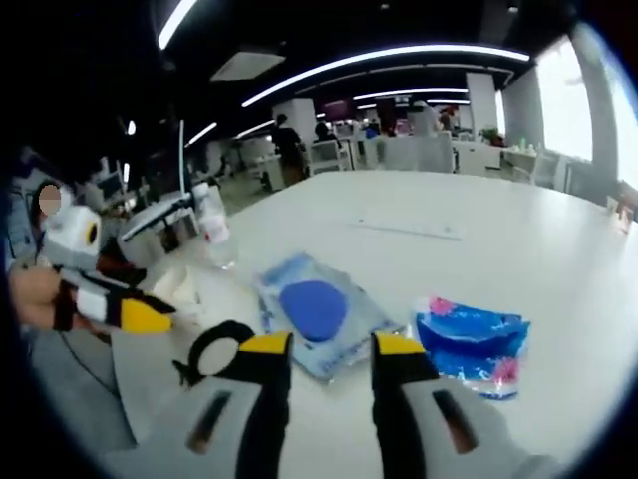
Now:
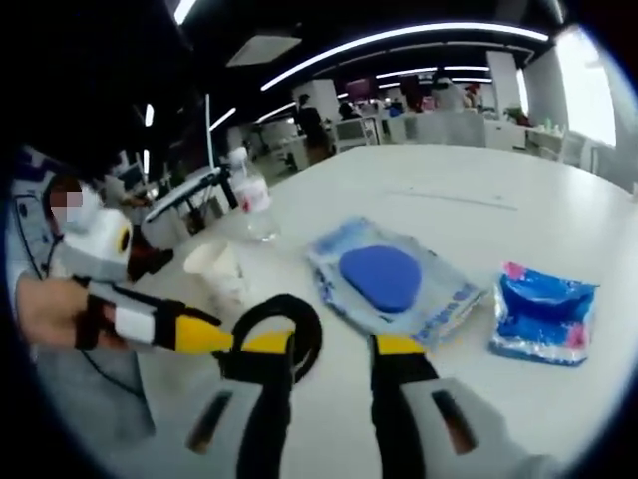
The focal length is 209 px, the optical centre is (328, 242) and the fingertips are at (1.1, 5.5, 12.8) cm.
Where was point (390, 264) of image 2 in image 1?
[321, 299]
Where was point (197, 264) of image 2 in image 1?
[165, 288]
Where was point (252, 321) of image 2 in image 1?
[207, 341]
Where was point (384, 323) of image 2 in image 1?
[306, 350]
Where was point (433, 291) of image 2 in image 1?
[355, 325]
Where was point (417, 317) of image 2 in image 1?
[334, 347]
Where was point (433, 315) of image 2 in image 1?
[347, 347]
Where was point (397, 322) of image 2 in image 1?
[316, 350]
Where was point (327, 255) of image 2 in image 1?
[272, 287]
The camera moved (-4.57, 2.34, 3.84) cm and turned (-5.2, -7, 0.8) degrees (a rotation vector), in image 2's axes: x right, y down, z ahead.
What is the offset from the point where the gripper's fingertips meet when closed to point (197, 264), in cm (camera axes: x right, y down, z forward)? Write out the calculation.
In image 1: (165, 288)
Lens distortion: too large to triangulate
Depth by eye ~ 23.0 cm
Right of the camera ~ -16.8 cm
Down from the camera ~ 2.9 cm
Offset = (right, down, depth) - fingertips = (-16.8, 2.9, 23.0) - (1.1, 5.5, 12.8) = (-17.9, -2.6, 10.2) cm
Between the fingers? no
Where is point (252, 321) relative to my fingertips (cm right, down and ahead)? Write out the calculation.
In image 1: (207, 341)
Lens distortion: too large to triangulate
Depth by eye ~ 21.3 cm
Right of the camera ~ -8.6 cm
Down from the camera ~ 9.0 cm
Offset = (right, down, depth) - fingertips = (-8.6, 9.0, 21.3) - (1.1, 5.5, 12.8) = (-9.7, 3.5, 8.5) cm
Between the fingers? no
